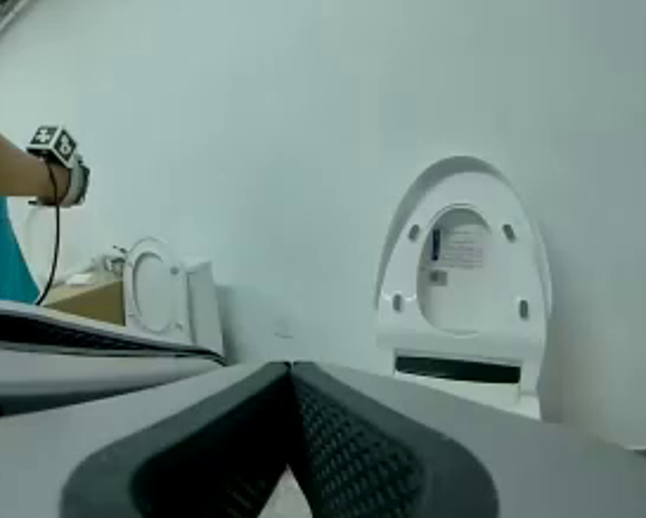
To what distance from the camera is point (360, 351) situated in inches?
48.21

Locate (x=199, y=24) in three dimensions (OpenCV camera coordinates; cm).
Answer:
(-50.1, -94.6, 121.3)

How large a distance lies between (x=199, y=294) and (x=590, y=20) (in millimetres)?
1481

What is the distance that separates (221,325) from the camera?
150.6 centimetres

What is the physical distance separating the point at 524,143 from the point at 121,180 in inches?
68.30

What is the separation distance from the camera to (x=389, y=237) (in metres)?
0.933

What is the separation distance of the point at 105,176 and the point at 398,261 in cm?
162.3

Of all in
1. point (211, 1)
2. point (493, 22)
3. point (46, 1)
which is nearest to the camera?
point (493, 22)

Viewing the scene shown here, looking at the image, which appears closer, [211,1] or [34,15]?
[211,1]

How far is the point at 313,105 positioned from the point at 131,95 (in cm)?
102.3

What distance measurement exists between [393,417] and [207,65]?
1.484m

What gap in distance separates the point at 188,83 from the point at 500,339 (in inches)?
55.97

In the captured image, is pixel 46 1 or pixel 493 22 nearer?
pixel 493 22

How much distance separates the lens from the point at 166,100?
4.512 feet

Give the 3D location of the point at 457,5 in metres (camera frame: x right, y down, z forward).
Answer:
(0.392, -0.689, 0.817)

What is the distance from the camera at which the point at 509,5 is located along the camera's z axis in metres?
0.759

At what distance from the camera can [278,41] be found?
108.7cm

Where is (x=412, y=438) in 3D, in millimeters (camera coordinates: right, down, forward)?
(19, 38, 74)

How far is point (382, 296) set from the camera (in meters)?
0.913

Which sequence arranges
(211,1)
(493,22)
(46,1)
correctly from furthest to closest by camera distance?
(46,1)
(211,1)
(493,22)

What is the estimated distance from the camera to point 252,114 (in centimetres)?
120.2

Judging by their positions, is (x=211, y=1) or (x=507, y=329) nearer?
(x=507, y=329)

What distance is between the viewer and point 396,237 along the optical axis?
0.932m
